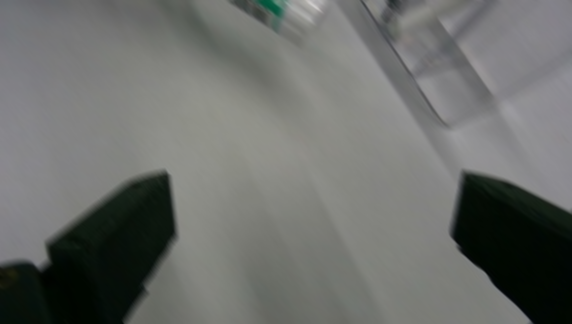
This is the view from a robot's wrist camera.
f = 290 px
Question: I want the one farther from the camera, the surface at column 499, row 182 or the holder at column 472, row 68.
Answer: Seen from the camera, of the surface at column 499, row 182 and the holder at column 472, row 68 the further one is the holder at column 472, row 68.

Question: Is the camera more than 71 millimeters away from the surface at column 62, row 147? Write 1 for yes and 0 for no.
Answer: 1

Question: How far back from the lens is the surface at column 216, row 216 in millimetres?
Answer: The range from the camera to the surface at column 216, row 216 is 140 millimeters.

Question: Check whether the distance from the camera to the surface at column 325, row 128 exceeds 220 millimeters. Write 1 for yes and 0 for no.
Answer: 0

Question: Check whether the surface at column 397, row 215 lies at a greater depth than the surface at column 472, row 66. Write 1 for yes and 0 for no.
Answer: 0

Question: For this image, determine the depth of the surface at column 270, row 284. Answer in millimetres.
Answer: The depth of the surface at column 270, row 284 is 135 millimeters.

